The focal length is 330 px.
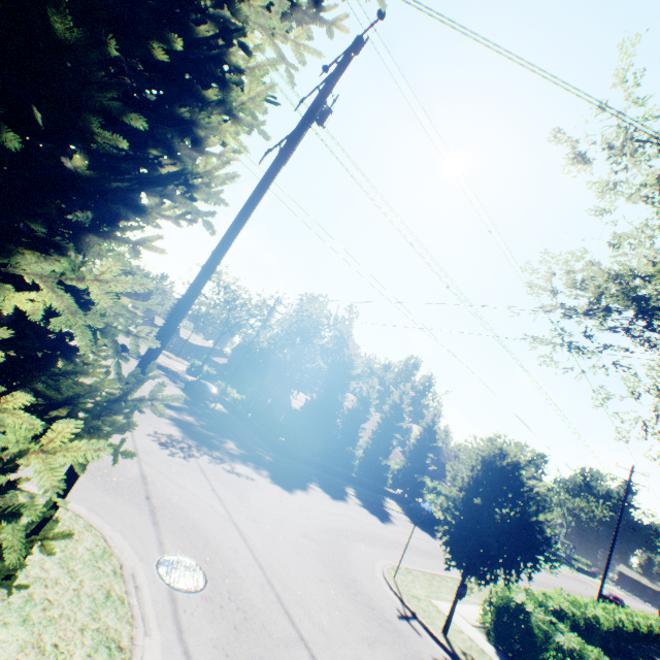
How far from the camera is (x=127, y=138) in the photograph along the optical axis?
2795 mm

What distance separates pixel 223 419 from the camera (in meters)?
26.8

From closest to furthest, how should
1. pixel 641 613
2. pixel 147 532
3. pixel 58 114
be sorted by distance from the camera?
1. pixel 58 114
2. pixel 147 532
3. pixel 641 613

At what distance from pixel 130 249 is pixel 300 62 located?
2.72 meters

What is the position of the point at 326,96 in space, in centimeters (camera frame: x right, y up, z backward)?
(-8, 489, -691)

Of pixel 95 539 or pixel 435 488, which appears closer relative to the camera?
pixel 95 539

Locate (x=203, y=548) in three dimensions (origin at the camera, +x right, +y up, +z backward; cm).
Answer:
(-311, -536, -812)

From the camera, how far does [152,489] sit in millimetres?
9641

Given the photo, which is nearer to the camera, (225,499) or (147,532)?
(147,532)

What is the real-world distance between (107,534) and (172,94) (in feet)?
25.9

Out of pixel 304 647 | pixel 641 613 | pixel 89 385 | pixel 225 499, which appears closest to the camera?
pixel 89 385

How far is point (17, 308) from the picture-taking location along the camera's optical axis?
2.83 metres

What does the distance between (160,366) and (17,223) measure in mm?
42573

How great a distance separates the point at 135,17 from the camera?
288 cm

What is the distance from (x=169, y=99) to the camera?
326 cm

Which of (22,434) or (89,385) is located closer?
(22,434)

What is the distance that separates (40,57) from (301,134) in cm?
534

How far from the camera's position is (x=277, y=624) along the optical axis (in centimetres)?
688

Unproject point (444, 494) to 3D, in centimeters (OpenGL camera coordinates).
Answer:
(1673, -2392, -4800)

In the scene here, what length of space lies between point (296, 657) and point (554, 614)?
45.9 ft

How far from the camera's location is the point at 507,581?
942 centimetres

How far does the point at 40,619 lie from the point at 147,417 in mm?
13297

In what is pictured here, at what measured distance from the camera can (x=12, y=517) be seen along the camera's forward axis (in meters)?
1.56
